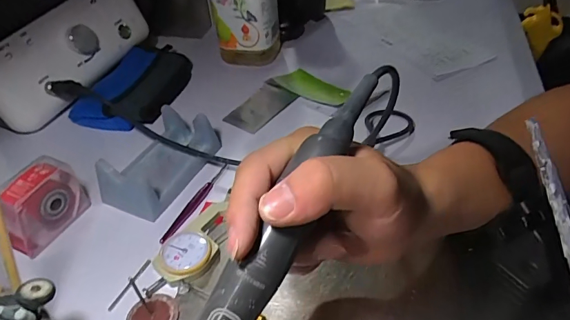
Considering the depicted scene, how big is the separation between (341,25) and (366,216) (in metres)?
0.54

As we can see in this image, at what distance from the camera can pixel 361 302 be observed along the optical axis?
28.2 cm

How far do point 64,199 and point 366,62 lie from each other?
0.39 m

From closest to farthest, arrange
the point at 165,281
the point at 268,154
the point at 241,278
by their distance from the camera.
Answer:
the point at 241,278 → the point at 268,154 → the point at 165,281

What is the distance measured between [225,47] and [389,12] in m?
0.34

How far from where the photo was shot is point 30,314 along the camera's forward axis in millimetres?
221

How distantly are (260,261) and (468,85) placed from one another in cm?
44.7

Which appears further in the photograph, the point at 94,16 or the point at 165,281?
the point at 94,16

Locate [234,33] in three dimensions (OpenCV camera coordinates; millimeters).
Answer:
(-63, -157, 517)

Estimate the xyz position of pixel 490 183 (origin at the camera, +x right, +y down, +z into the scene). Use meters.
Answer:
(0.129, 0.015, 0.262)

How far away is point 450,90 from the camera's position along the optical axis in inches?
20.59

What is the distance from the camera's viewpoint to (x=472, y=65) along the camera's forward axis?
511mm

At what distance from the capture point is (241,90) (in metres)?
0.58

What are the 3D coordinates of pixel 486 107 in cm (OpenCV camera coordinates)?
(27.8, -7.3, 57.6)

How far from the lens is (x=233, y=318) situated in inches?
7.13

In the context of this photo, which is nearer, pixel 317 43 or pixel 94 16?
pixel 94 16

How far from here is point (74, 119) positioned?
0.45 metres

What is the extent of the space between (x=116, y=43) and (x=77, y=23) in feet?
0.19

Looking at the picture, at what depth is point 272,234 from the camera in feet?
0.61

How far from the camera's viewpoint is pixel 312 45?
0.63 m

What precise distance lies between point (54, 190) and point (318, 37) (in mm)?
441

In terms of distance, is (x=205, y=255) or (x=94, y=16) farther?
(x=94, y=16)

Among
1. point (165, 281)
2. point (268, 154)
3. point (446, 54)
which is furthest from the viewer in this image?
point (446, 54)
